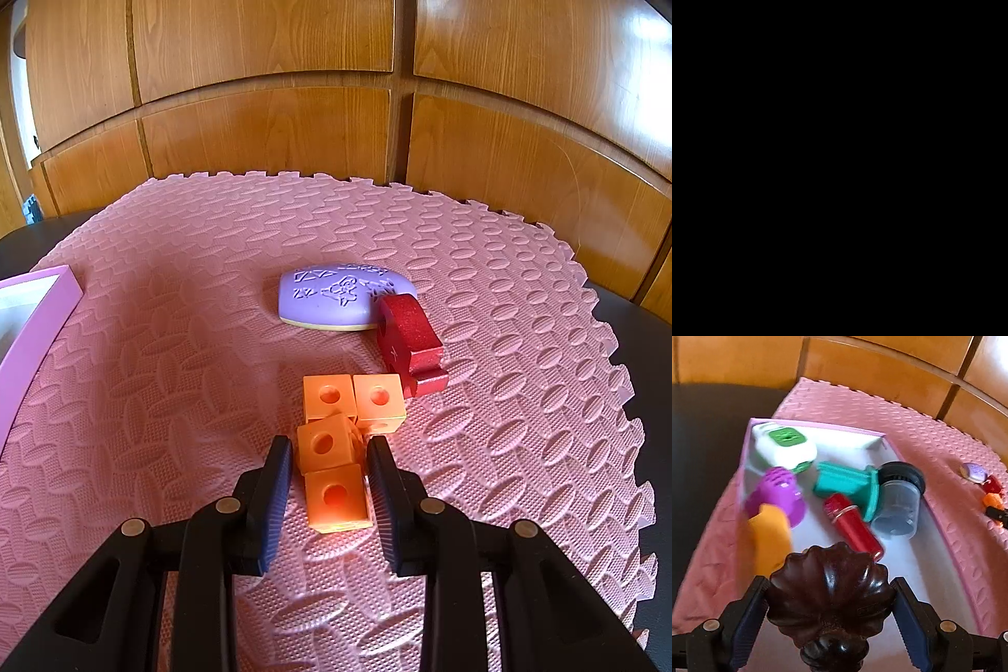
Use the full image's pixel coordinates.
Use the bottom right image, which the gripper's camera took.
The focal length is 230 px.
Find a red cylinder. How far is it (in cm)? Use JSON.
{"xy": [853, 528], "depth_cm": 19.5}
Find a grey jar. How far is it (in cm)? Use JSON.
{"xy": [898, 501], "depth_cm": 20.0}
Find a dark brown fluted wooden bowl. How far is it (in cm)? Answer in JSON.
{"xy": [831, 594], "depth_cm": 9.8}
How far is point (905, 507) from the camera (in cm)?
19.7
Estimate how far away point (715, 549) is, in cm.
17.6
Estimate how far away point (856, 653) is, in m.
0.08
